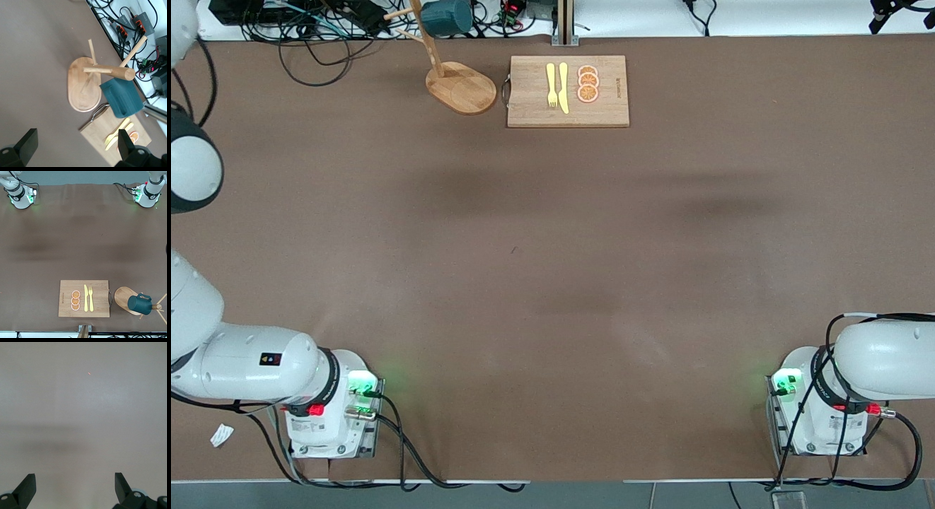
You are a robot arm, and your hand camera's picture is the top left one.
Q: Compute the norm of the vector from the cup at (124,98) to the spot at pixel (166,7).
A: About 22.1 in apart.
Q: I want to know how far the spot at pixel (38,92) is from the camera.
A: 19.5 in from the camera.
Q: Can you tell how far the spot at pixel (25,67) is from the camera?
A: Somewhere near 18.4 in.
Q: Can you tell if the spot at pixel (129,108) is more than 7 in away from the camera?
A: yes
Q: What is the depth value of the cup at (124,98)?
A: It's roughly 12.1 in from the lens.
